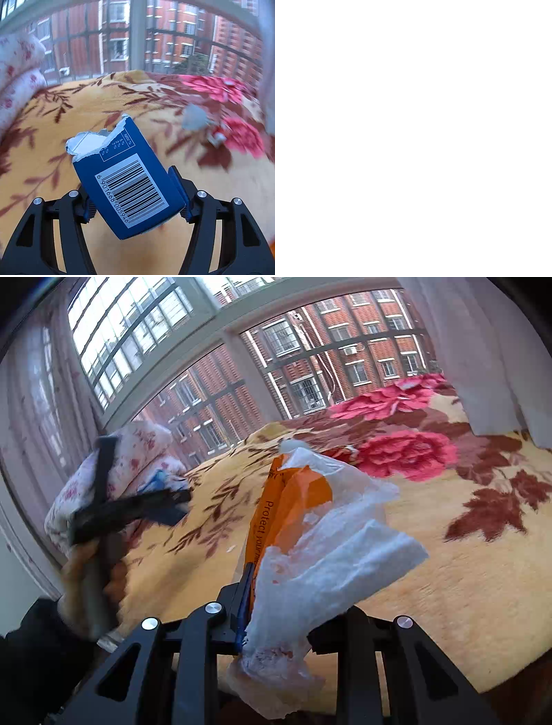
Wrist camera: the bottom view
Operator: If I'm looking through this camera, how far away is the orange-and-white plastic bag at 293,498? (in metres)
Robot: 0.088 metres
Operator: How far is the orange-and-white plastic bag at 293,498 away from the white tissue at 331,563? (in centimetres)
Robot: 3.3 centimetres
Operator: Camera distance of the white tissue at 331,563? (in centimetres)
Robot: 6.9 centimetres
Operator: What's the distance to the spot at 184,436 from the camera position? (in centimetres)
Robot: 92.9 centimetres
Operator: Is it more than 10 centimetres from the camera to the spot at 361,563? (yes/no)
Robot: No
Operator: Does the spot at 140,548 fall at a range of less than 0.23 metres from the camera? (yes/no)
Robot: No
